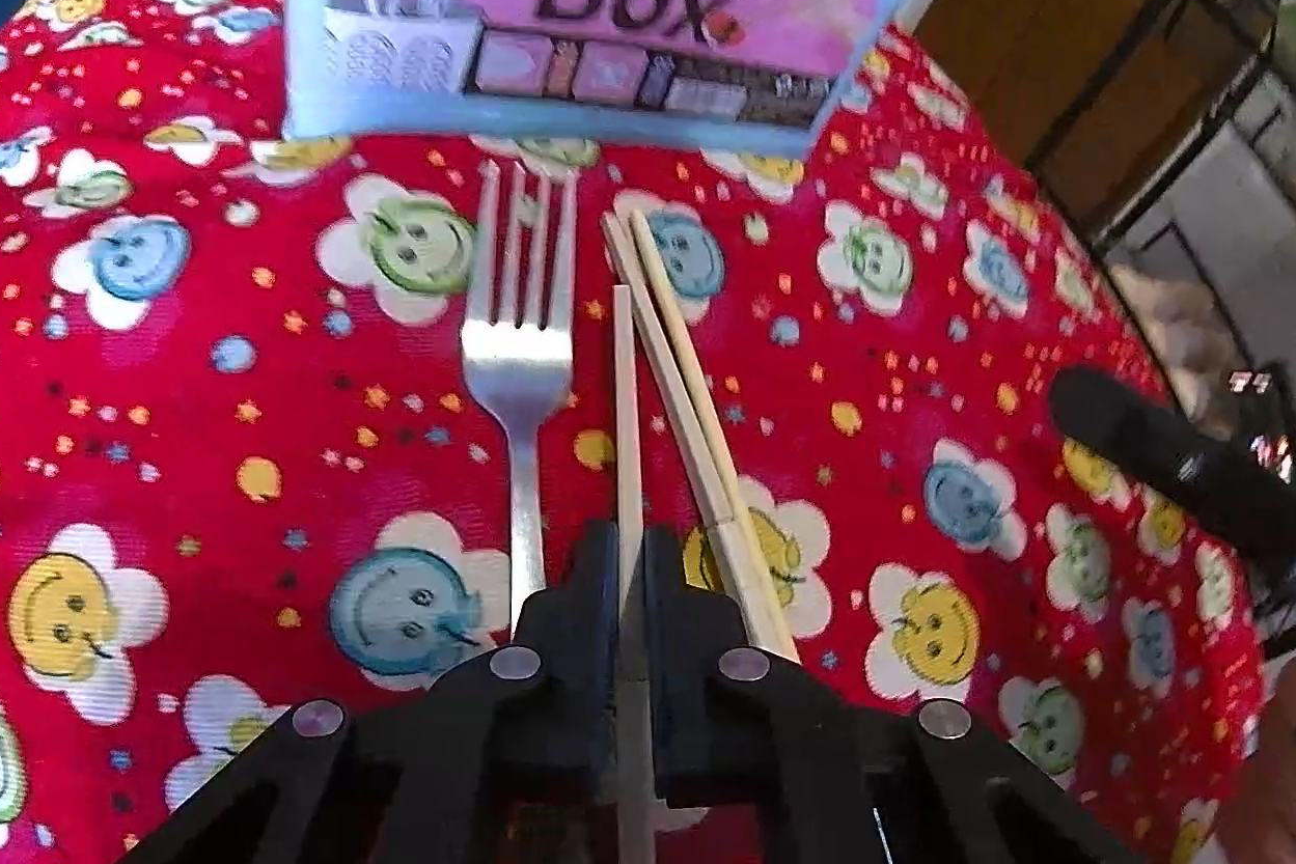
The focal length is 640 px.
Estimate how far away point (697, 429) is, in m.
0.144
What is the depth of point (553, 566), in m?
0.124
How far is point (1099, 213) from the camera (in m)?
0.651
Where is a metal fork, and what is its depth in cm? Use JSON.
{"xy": [520, 346], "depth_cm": 14.8}
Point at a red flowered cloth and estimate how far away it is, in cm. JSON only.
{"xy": [144, 393], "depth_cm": 11.2}
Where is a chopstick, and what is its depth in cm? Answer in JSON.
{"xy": [704, 449], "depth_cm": 14.2}
